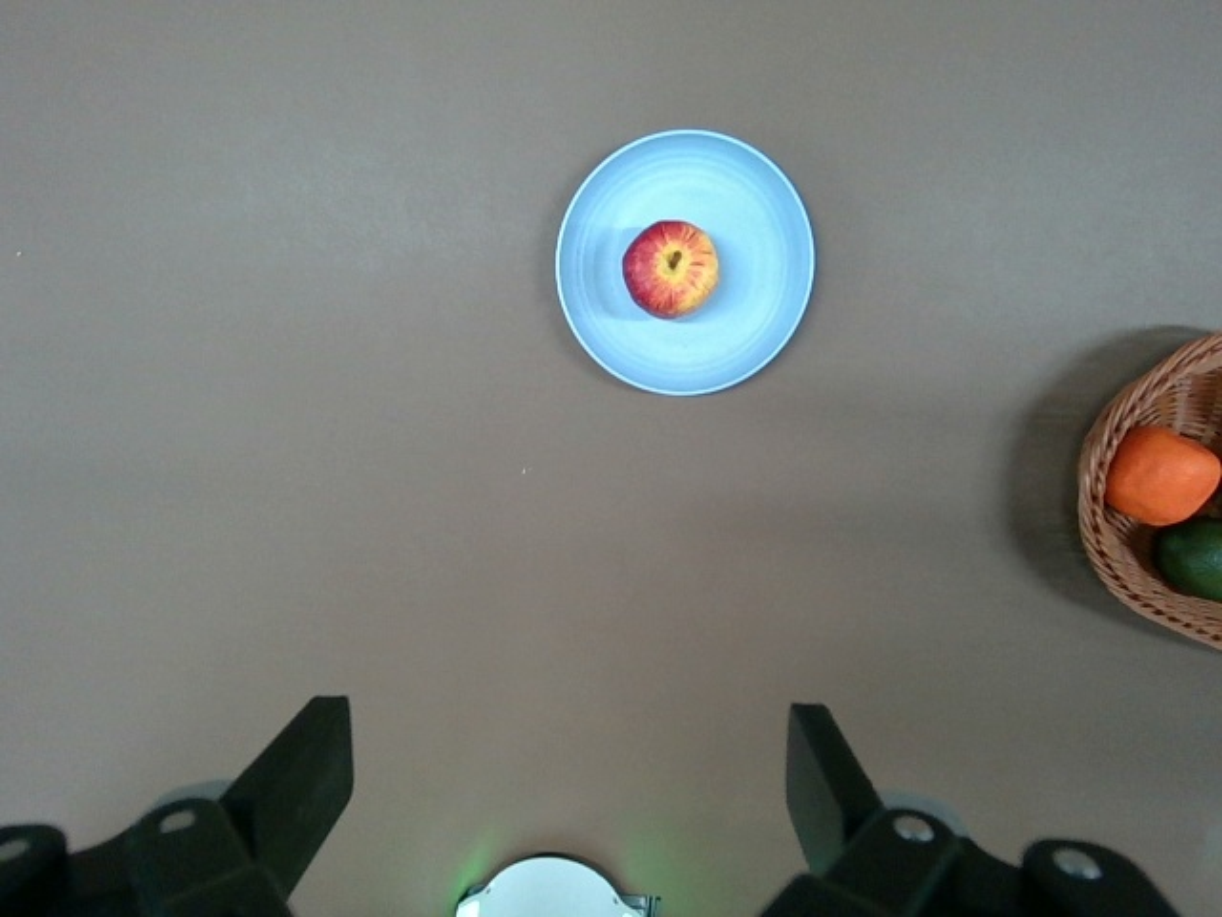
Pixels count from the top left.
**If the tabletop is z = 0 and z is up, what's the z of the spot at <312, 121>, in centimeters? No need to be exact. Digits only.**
0

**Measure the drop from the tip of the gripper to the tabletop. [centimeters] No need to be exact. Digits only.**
47

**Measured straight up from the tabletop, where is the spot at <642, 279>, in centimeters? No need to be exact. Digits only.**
6

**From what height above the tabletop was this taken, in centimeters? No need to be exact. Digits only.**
62

